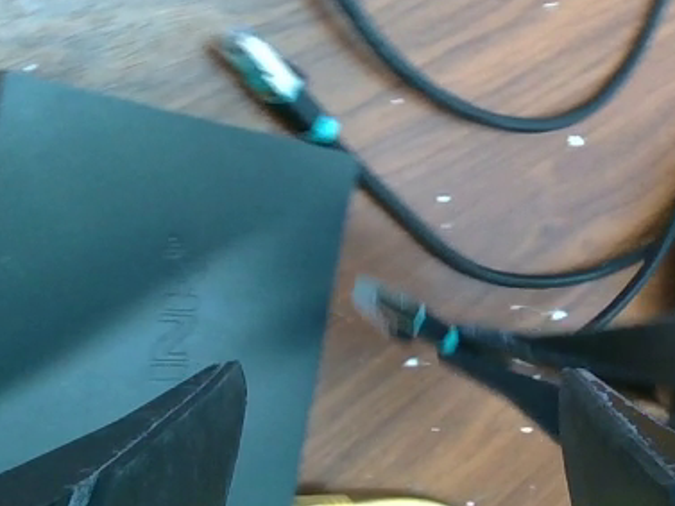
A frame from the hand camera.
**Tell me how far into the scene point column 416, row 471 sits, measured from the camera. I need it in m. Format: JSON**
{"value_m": 0.296}

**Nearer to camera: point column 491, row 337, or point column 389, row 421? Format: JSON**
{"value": "point column 491, row 337"}

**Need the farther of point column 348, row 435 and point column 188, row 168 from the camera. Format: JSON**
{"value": "point column 348, row 435"}

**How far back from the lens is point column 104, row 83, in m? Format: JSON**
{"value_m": 0.205}

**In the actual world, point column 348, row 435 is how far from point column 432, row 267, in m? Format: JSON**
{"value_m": 0.074}

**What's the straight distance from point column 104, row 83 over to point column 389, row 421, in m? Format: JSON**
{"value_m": 0.164}

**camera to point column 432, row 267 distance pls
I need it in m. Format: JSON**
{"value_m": 0.281}

